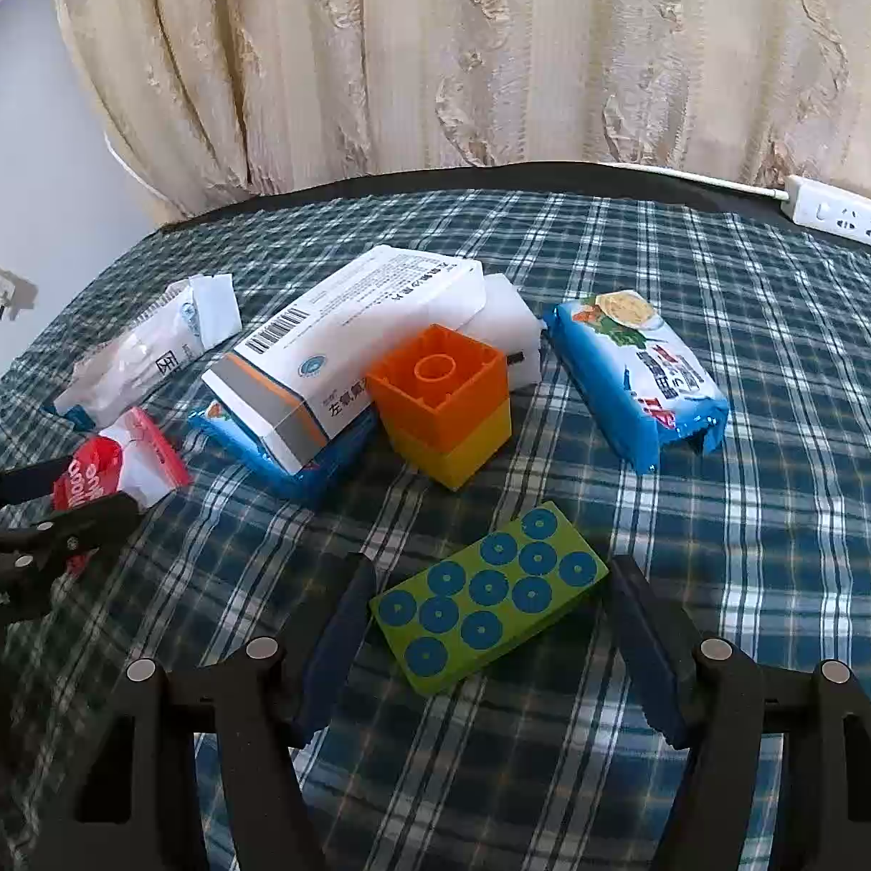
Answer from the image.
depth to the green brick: 106 mm.
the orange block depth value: 128 mm.
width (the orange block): 38 mm.
